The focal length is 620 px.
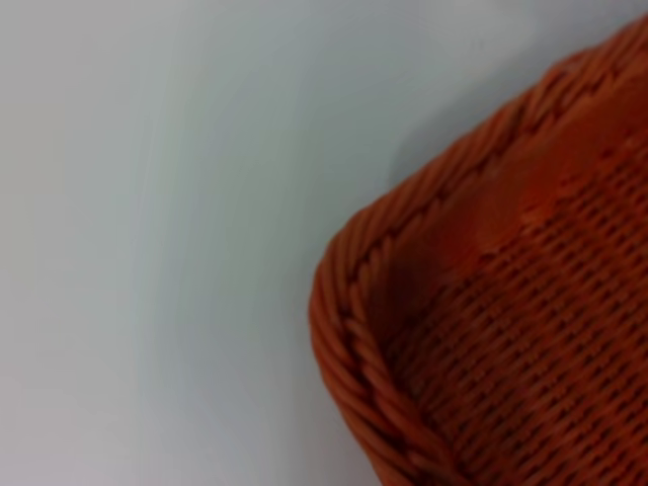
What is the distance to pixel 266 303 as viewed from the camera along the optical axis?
24.4 cm

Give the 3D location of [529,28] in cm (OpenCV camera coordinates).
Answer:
(10.3, -10.6, 30.4)

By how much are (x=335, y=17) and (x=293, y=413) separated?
174 mm

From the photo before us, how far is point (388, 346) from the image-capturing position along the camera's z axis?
245mm

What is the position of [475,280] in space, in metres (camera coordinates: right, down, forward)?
(0.066, 0.015, 0.258)

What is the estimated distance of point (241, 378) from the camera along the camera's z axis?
23.6 centimetres

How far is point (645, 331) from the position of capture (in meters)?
0.264

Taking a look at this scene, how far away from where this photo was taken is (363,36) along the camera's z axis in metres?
0.281

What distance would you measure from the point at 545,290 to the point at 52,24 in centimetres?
22.9

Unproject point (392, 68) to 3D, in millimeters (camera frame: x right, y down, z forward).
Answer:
(34, -81, 281)

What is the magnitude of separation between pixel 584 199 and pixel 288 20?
15.3cm

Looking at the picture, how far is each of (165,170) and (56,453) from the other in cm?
11.1

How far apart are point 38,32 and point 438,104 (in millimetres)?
171

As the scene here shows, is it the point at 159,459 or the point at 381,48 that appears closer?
the point at 159,459

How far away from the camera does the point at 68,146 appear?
240mm

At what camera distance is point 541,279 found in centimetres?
26.3

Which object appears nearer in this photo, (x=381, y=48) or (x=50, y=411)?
(x=50, y=411)

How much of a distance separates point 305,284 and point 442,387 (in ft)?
0.224

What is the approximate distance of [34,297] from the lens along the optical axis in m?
0.226

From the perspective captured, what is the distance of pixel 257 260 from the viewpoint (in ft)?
0.811
